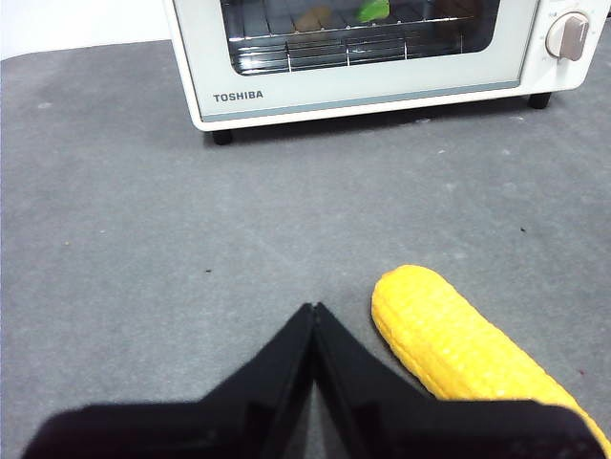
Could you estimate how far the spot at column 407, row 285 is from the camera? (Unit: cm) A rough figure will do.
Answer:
Maybe 22 cm.
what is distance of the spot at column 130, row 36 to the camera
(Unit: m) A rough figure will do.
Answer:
Approximately 0.69 m.
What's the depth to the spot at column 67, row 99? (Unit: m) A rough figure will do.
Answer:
I'd estimate 0.53 m.
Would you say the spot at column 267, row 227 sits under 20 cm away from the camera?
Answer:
no
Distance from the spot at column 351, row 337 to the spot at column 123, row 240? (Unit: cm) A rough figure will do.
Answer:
It comes to 26 cm.
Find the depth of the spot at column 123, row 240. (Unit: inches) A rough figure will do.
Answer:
Approximately 13 in.
